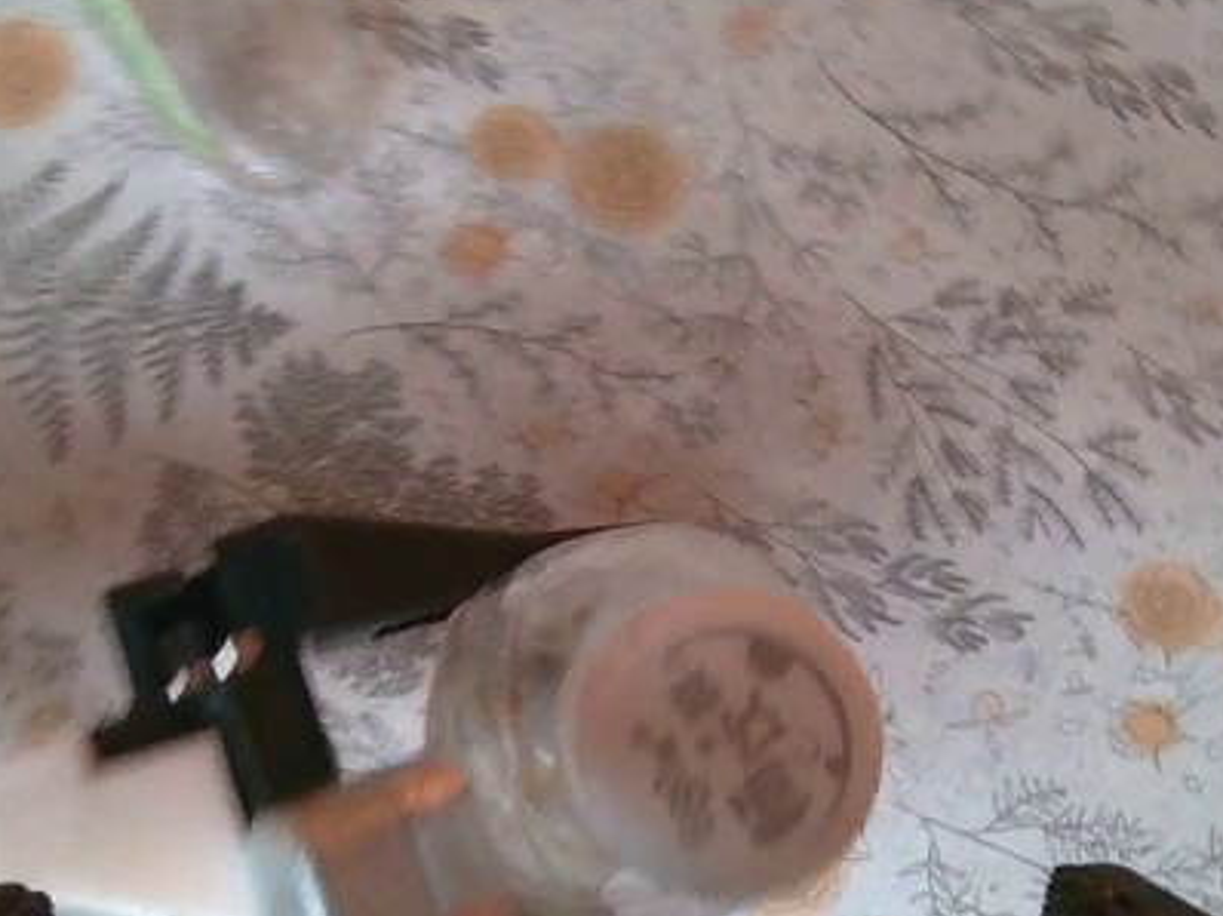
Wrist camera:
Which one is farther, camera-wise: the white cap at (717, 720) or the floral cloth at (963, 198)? The floral cloth.
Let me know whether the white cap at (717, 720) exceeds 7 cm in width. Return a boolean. False
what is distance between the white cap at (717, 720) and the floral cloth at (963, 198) 333 mm.
